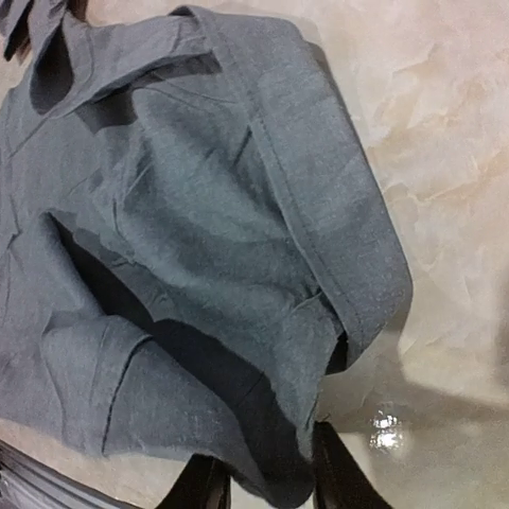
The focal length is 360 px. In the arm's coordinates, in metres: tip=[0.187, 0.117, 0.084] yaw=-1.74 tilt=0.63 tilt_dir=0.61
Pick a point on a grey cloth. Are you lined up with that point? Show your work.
Grey cloth: at (191, 233)
Going straight down, the gripper lands at: (314, 396)
Error right in the image ≈ -0.074 m
Error up in the image ≈ 0.064 m
Image right, in the arm's axes = (cos(yaw), sin(yaw)) = (cos(-1.74), sin(-1.74)) = (-0.168, -0.986)
Image up, in the arm's axes = (-sin(yaw), cos(yaw)) = (0.986, -0.168)
Move = error right × image right + error up × image up = -0.074 × (-0.168, -0.986) + 0.064 × (0.986, -0.168) = (0.076, 0.062) m
Goal = tip + move = (0.187, 0.117) + (0.076, 0.062) = (0.263, 0.179) m
Distance to move = √(0.076² + 0.062²) = 0.098 m
Lined up (within 0.02 m)? 0.098 ≥ 0.02, so no
